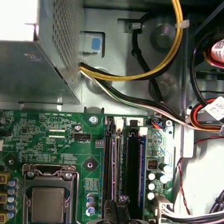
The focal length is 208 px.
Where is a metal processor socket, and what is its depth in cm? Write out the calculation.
Position in the image: (48, 202)
Endpoints: (23, 199), (77, 199)
Apparent size = 77 − 23 = 54 px
Actual size ≈ 5.0 cm
Distance = focal length × actual size ÷ apparent size = 208 × 5.0 ÷ 54 = 19.3 cm
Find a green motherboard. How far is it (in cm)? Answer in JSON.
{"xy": [57, 136], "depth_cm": 19.8}
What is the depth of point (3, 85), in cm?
12.4
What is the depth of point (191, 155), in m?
0.206
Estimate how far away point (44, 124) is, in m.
0.198
